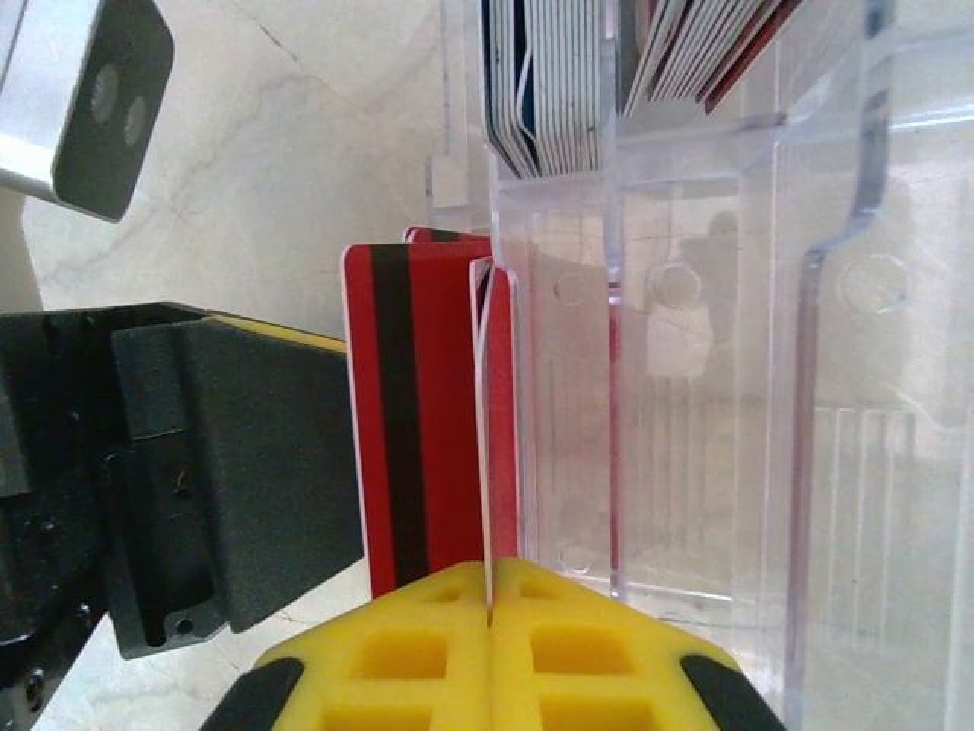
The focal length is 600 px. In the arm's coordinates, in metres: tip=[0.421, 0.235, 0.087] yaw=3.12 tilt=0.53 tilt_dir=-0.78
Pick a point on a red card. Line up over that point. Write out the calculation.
Red card: pixel (449, 442)
Where the gripper would land: (592, 475)
Offset right in the picture ≈ -0.006 m
Offset up in the picture ≈ 0.023 m
Picture right, in the arm's axes = (cos(yaw), sin(yaw)) = (cos(3.12), sin(3.12)) = (-1.000, 0.022)
Picture up, in the arm's axes = (-sin(yaw), cos(yaw)) = (-0.022, -1.000)
Move = offset right × picture right + offset up × picture up = -0.006 × (-1.000, 0.022) + 0.023 × (-0.022, -1.000) = (0.005, -0.023) m
Goal = tip + move = (0.421, 0.235) + (0.005, -0.023) = (0.426, 0.212) m
Distance to move = √(0.005² + (-0.023)²) = 0.024 m
Lined up already (within 0.02 m)? 0.024 ≥ 0.02, so no
